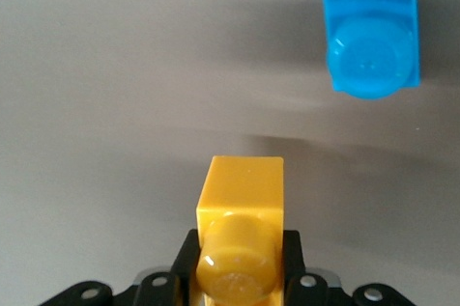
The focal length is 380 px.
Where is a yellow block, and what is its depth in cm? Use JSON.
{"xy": [241, 200], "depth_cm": 13.7}
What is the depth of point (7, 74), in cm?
24.0
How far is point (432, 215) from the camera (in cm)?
19.0
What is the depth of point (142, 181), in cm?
24.0
